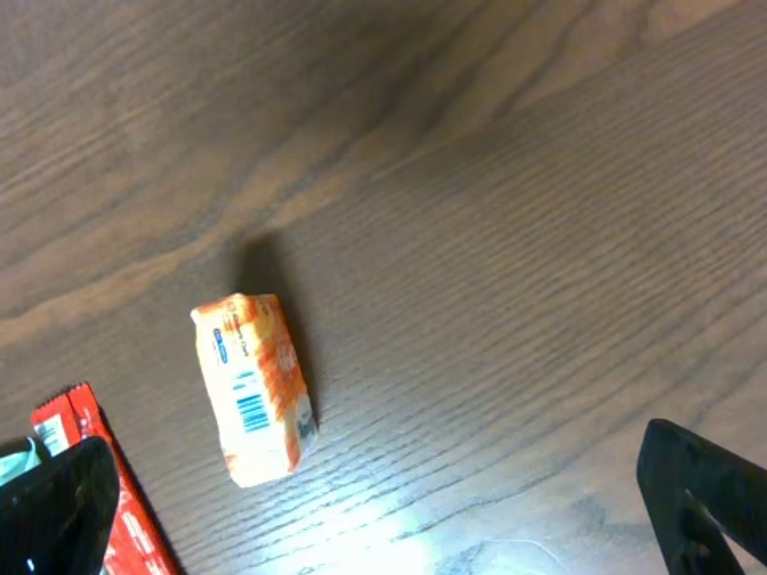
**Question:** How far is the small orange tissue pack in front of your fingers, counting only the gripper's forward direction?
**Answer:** Estimated 9.7 cm.

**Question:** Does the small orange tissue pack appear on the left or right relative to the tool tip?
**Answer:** The answer is left.

